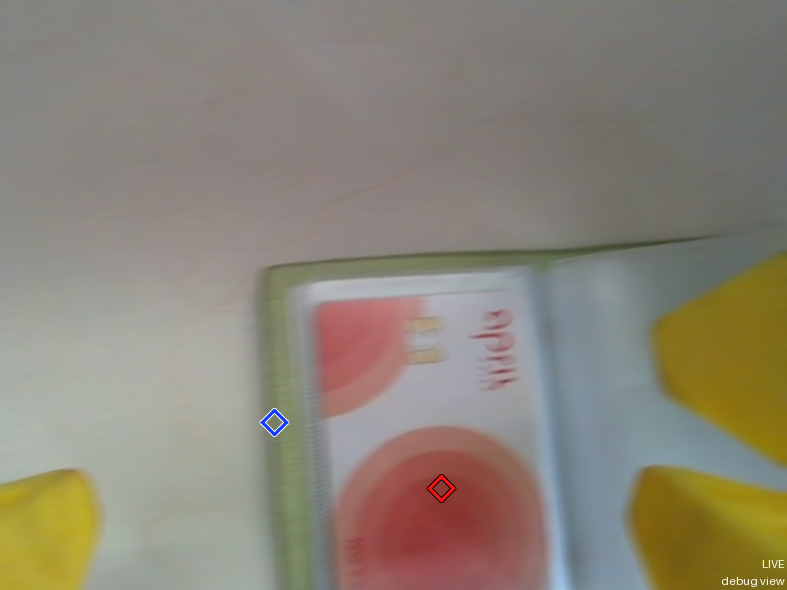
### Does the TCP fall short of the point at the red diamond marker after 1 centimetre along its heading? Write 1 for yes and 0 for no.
1

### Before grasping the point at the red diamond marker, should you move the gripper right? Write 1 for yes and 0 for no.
1

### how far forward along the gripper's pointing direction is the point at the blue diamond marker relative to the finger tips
4.4 centimetres.

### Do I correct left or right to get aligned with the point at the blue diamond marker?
Left.

